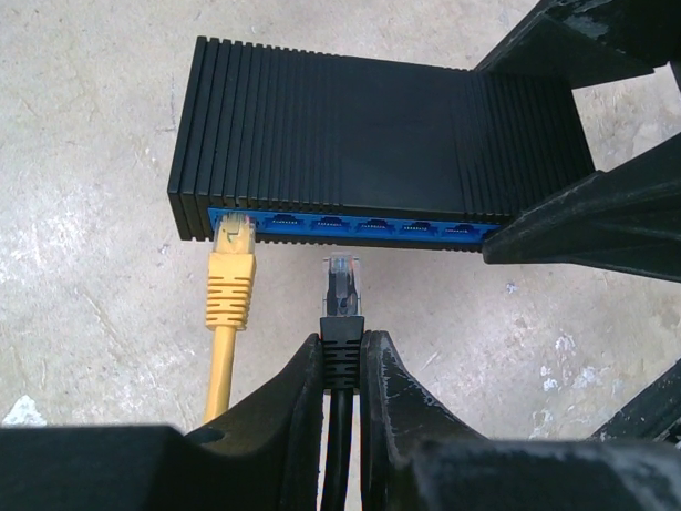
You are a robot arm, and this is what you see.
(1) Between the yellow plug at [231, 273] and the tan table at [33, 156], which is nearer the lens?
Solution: yellow plug
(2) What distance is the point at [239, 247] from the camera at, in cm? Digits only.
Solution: 14.1
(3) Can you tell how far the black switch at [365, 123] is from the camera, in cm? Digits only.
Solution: 15.7
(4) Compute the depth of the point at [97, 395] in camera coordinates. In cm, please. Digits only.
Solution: 23.4
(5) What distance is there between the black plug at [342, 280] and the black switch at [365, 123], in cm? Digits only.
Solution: 5.2
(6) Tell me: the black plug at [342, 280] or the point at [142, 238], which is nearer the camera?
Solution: black plug at [342, 280]
